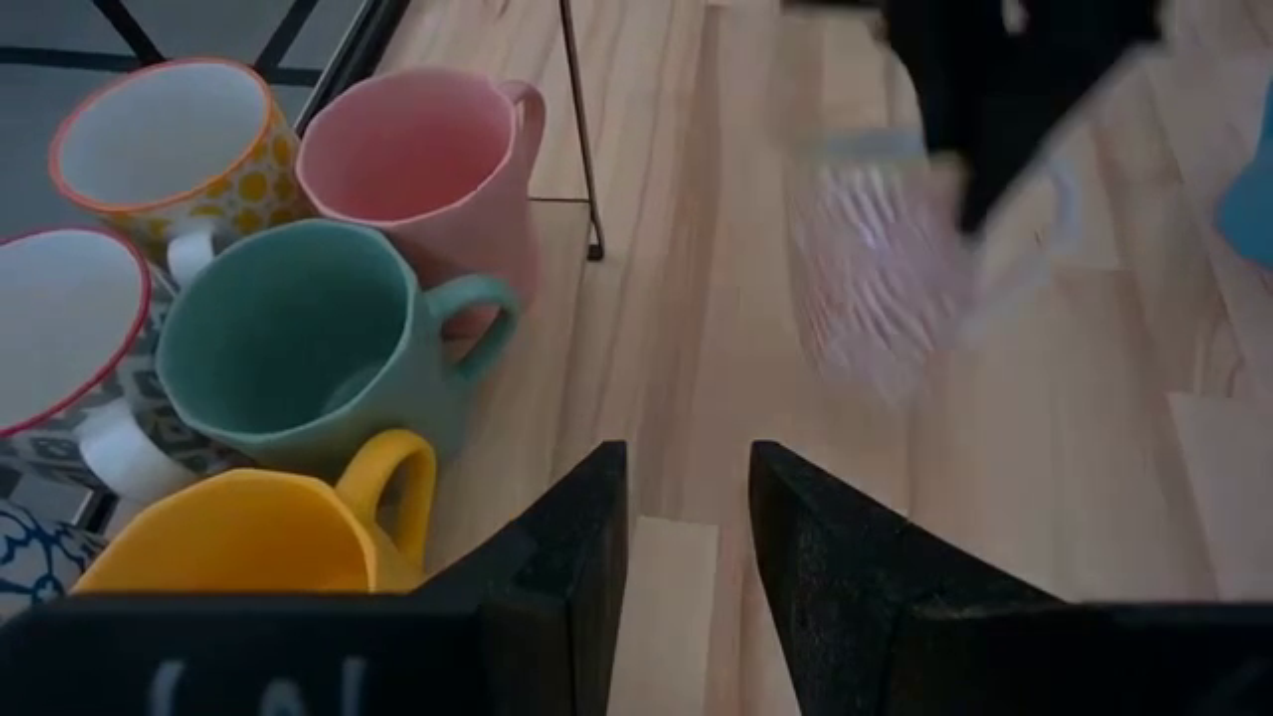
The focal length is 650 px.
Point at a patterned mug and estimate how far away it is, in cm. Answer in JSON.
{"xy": [174, 146], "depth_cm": 26.2}
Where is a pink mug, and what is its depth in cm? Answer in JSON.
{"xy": [422, 142], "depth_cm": 28.6}
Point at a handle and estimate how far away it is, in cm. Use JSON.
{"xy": [394, 448], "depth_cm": 21.3}
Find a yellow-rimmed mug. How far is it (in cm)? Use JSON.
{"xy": [263, 530], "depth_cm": 20.9}
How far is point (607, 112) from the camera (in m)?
0.465
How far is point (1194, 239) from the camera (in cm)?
39.2
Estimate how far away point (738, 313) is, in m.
0.379
